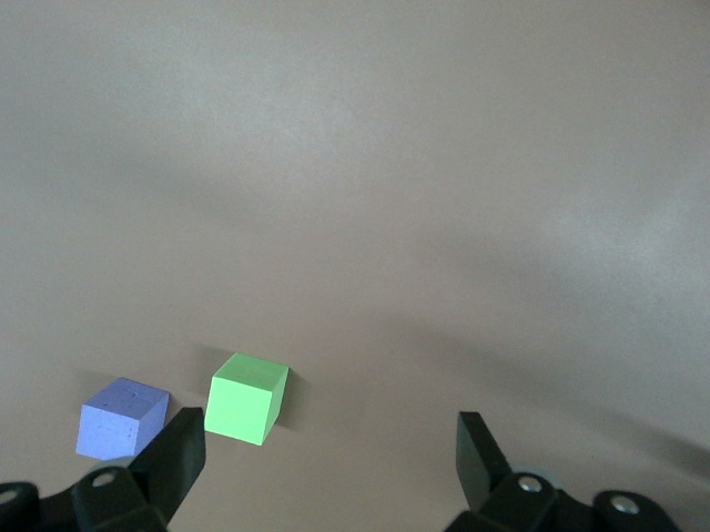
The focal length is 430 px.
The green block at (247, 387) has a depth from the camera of 16.1 in.
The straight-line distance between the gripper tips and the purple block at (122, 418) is 14.2 in.
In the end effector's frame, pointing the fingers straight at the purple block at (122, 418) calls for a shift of 9.0 in left and 4.3 in down.
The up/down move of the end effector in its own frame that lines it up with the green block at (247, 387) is 2.7 in down.
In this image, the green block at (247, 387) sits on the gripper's left.
